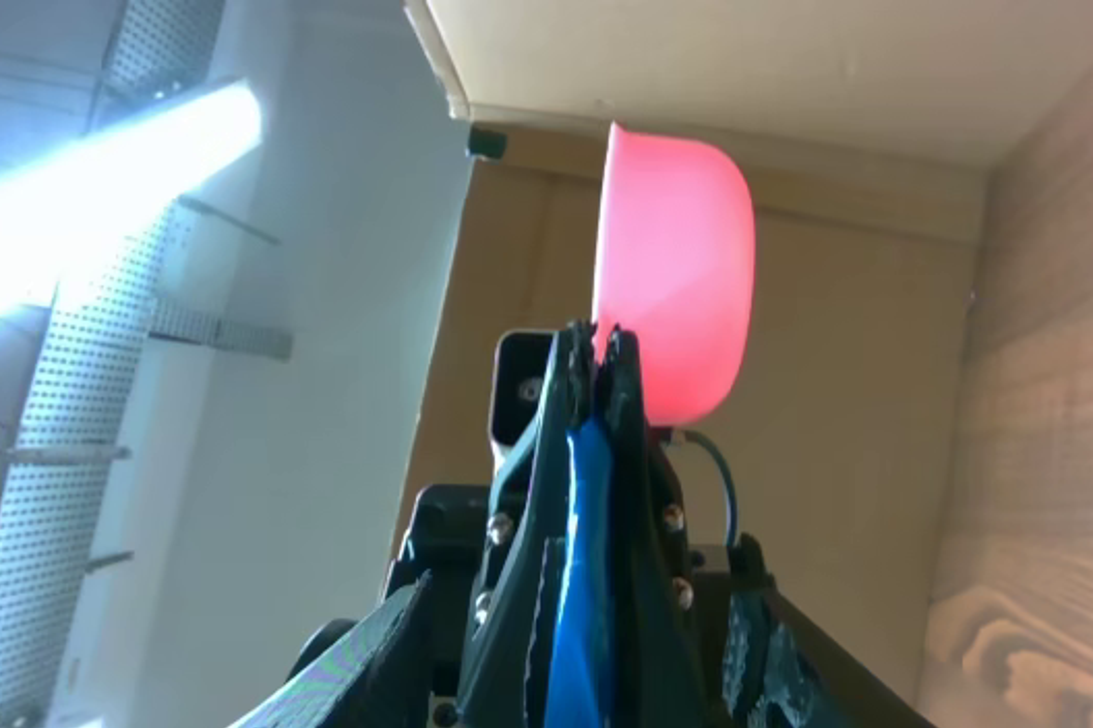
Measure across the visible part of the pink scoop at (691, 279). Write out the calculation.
Real size ≈ 3.4 cm
Endpoints: (597, 271), (752, 285)
Apparent size = √((752 − 597)² + (285 − 271)²) = 156 px
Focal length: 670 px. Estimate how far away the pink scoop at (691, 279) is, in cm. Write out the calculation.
Distance from the camera = focal length × real size ÷ apparent size = 670 × 3.4 ÷ 156 = 14.6 cm
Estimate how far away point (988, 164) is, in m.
0.892
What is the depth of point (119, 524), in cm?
192.2
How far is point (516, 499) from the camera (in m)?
0.153
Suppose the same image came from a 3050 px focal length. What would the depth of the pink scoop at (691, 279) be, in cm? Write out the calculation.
Distance from the camera = focal length × real size ÷ apparent size = 3050 × 3.4 ÷ 156 = 66.5 cm
